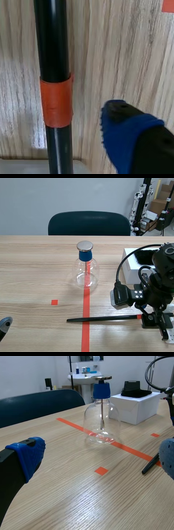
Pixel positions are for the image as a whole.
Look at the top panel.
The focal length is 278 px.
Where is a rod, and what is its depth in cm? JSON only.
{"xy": [49, 18], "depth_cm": 9.7}
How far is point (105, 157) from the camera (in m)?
0.171
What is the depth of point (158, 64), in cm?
13.2
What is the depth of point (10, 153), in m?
0.169
